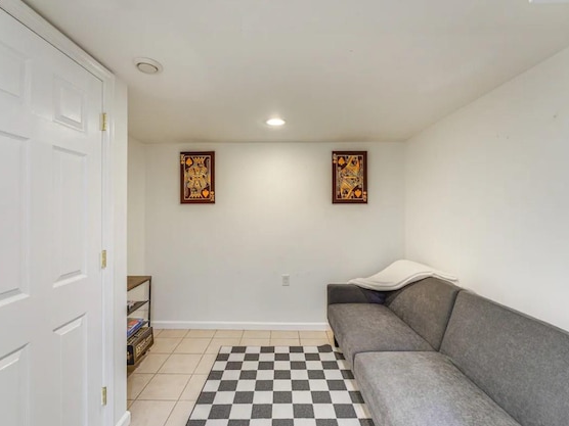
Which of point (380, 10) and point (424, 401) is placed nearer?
point (380, 10)

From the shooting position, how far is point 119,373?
1630 mm

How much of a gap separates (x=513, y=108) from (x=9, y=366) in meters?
2.64

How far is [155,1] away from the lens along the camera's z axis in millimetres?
1041

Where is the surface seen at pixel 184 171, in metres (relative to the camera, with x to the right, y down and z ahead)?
(-1.16, -0.49, 3.14)

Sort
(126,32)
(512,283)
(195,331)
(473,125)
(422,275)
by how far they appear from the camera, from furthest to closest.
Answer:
(195,331) → (422,275) → (473,125) → (512,283) → (126,32)

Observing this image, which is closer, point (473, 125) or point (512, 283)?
point (512, 283)

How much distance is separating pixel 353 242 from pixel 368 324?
1141 mm

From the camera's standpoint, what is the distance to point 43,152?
114 centimetres

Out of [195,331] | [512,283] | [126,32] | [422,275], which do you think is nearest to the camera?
[126,32]

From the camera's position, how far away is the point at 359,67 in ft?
4.98

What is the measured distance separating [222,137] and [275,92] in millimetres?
1263

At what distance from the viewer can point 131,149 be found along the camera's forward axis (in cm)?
288

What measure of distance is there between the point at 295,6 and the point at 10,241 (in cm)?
141

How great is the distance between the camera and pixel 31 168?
1087mm

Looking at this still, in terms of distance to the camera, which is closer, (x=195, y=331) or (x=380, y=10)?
(x=380, y=10)

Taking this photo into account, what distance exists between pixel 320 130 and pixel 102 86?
1804 millimetres

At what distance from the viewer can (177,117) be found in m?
2.30

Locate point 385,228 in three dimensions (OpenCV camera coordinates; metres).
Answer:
(1.17, 0.18, 3.15)

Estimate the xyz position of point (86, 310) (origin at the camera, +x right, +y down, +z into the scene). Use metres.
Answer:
(-1.02, 0.50, 1.39)

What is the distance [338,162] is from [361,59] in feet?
5.59

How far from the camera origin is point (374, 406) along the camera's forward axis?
1.44 m

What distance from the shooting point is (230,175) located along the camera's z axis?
316 cm
